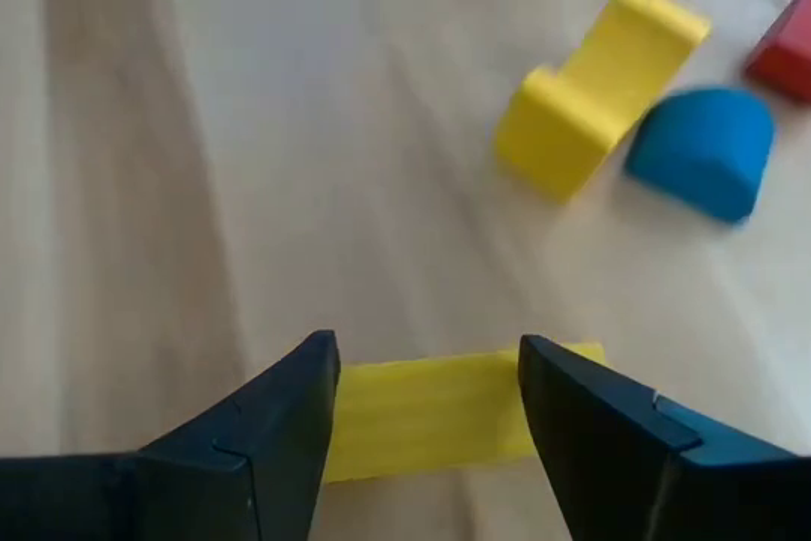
With respect to the fingers, the red block is located on the right.
Measured along the approach axis, the fingertips are short of the red block by sixty-eight millimetres.
Viewed through the wrist-mounted camera, the red block is displaced vertically from the gripper's boresight by sixty-four millimetres up.
